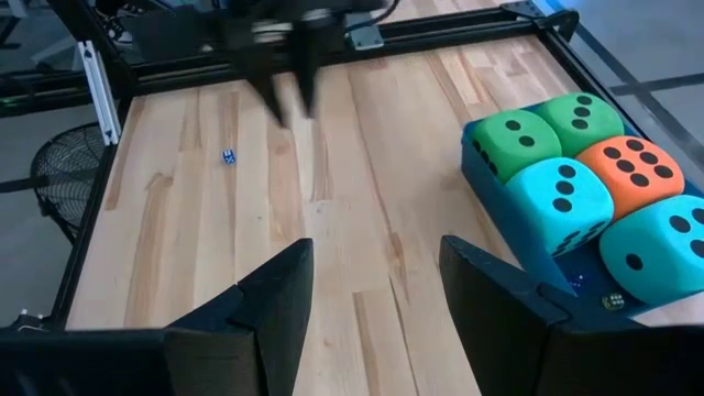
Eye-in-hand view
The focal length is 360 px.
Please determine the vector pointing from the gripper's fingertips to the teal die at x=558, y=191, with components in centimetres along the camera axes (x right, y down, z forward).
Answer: 19.5, -2.2, 24.3
